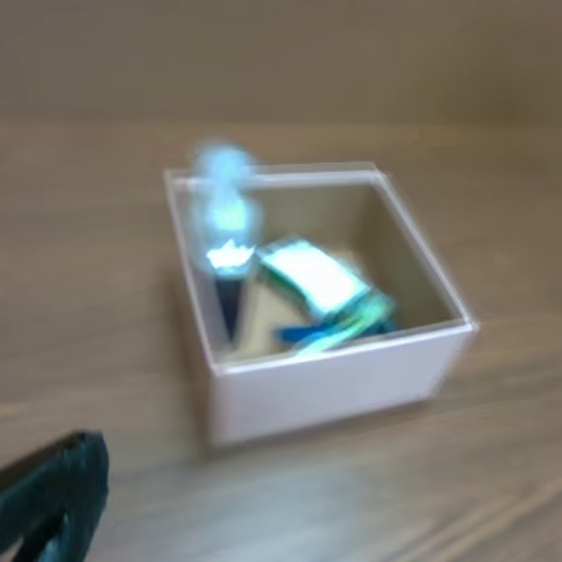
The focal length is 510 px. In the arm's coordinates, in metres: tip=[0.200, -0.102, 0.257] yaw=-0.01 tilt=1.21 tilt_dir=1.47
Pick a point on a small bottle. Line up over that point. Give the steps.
Small bottle: pixel (225, 211)
Where the gripper would land: below the image
Gap right in the image: about -0.048 m
Gap up in the image: about 0.224 m
Image right, in the arm's axes = (cos(yaw), sin(yaw)) = (cos(-0.01), sin(-0.01)) = (1.000, -0.010)
Image up, in the arm's axes = (-sin(yaw), cos(yaw)) = (0.010, 1.000)
Move = gap right * image right + gap up * image up = -0.048 * (1.000, -0.010) + 0.224 * (0.010, 1.000) = (-0.046, 0.224) m
Target = tip + move = (0.200, -0.102) + (-0.046, 0.224) = (0.154, 0.122) m
Length of the move = sqrt((-0.046)^2 + 0.224^2) = 0.229 m
Already lined up (within 0.02 m)? 0.229 >= 0.02, so no
